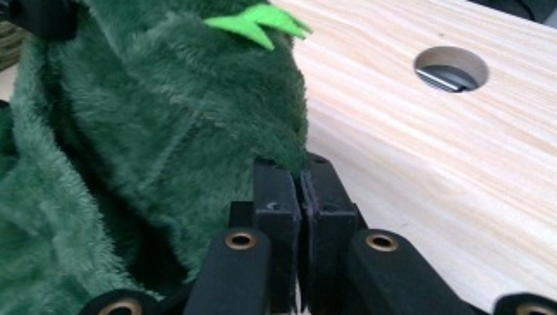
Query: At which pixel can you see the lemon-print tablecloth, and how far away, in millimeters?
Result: I can't tell, because I don't see any lemon-print tablecloth.
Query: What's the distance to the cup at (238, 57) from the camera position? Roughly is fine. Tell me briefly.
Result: I can't find the cup in this picture.
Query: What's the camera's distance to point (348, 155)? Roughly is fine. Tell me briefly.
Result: Maybe 236 millimeters.
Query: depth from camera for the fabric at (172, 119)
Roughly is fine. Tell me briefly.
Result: Roughly 106 millimeters.
